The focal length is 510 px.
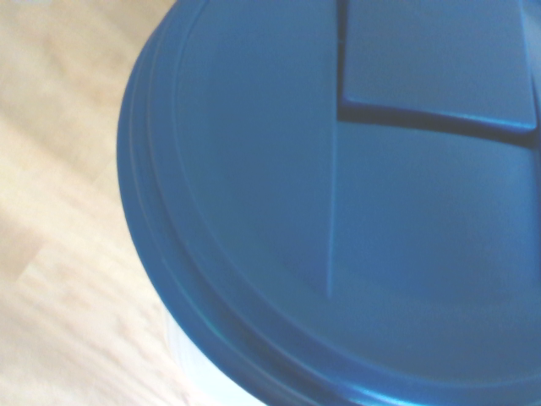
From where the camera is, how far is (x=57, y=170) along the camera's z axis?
1.417 ft

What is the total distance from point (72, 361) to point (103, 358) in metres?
0.026

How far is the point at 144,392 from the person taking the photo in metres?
0.470

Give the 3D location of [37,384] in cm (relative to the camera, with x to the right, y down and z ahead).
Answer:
(-20.1, 15.9, 44.4)

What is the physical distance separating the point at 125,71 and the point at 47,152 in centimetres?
9.4

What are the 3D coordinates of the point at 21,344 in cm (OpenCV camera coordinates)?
(-21.1, 12.3, 43.7)

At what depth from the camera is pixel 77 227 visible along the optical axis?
44.2cm

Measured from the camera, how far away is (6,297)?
430 mm

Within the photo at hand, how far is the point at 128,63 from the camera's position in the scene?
439 millimetres

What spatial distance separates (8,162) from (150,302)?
0.548 feet

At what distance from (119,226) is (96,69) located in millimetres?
134

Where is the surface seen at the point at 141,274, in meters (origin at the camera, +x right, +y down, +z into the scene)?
(-0.117, 0.068, 0.463)

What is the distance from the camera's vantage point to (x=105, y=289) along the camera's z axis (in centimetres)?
45.4

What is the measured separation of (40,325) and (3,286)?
45 mm

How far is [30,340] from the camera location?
17.27 inches

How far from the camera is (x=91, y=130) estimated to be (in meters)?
0.436

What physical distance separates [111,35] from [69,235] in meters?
0.172

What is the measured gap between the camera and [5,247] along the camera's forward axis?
0.426 m
